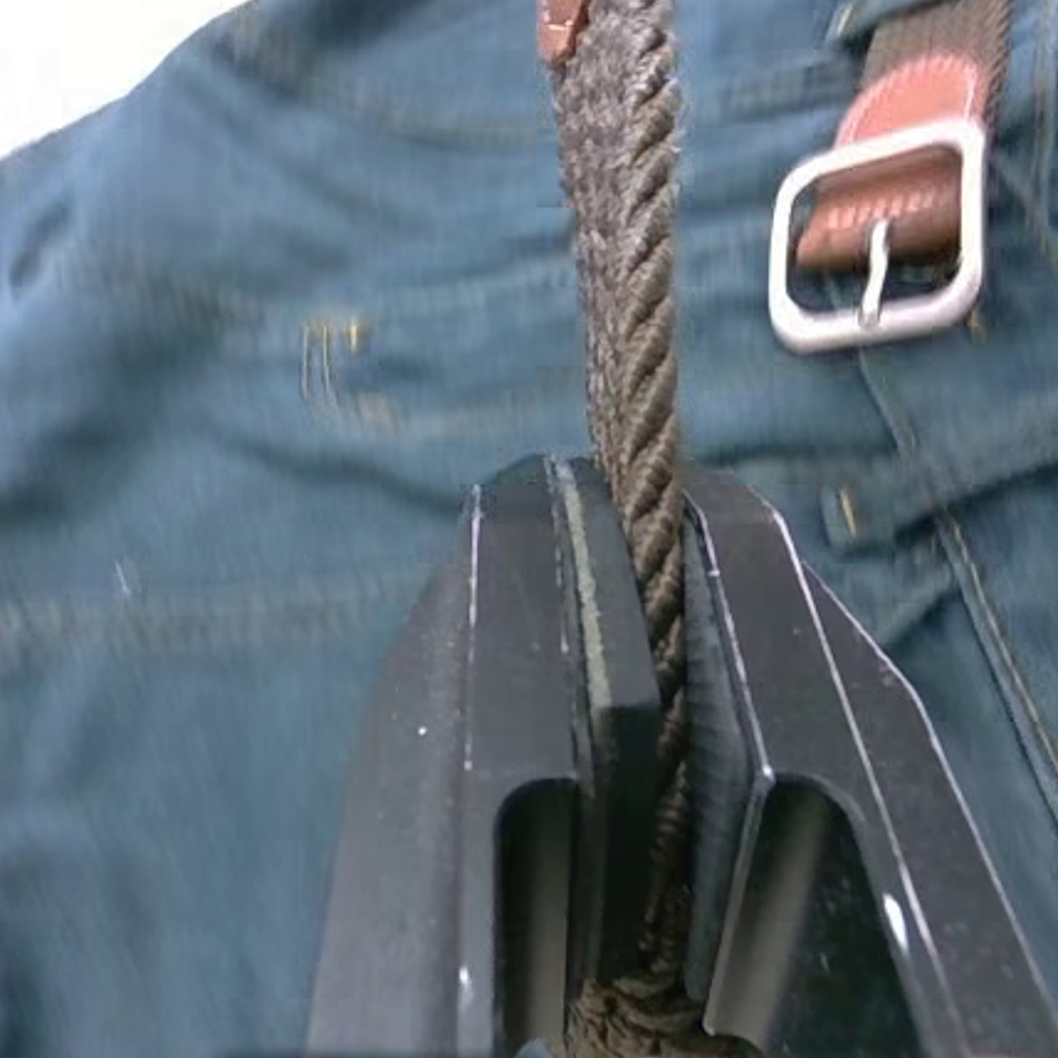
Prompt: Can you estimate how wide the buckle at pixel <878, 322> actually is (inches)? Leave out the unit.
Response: 1.6

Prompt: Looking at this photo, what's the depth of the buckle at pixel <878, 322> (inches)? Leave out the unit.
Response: 7.0

